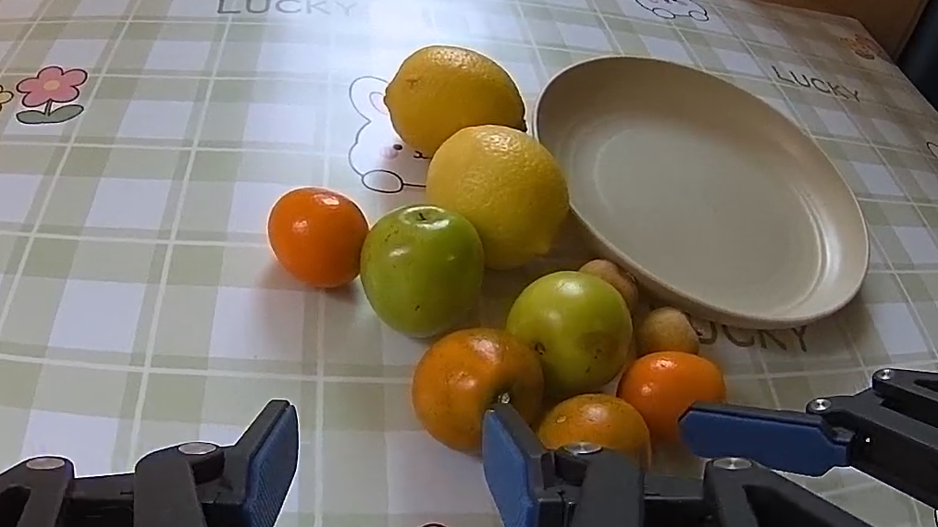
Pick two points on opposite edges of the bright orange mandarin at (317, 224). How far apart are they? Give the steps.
True span ≈ 3.5 cm
Opposite edges: (305, 283), (325, 189)
Apparent span = sqrt((325 - 305)^2 + (283 - 189)^2) = 96 px
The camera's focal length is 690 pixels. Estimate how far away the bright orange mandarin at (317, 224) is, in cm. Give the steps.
Distance = focal length * true span / apparent span = 690 * 3.5 / 96 = 25.2 cm
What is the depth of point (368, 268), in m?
0.241
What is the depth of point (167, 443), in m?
0.217
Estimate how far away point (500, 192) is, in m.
0.254
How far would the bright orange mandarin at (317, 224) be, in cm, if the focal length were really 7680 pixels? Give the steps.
Distance = focal length * true span / apparent span = 7680 * 3.5 / 96 = 280.0 cm
